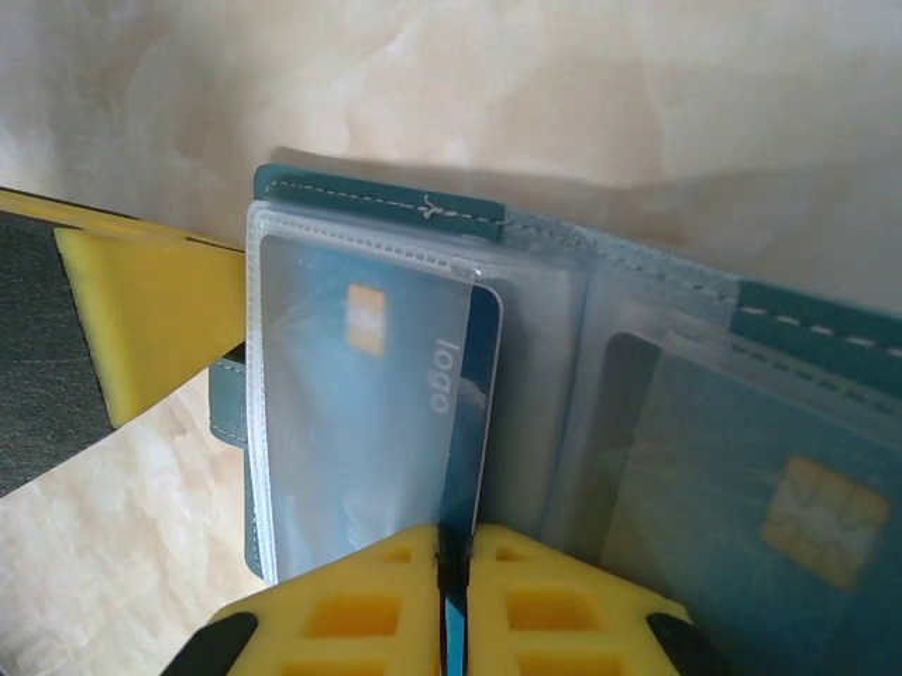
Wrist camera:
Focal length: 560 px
Q: After the teal wallet and the credit card at pixel (381, 348) trade places, the teal wallet ends up on which side of where it started in the image, left or right?
A: left
Q: In a mirror-image copy of this picture, where would the credit card at pixel (381, 348) be relative to the teal wallet: right or left?
A: right
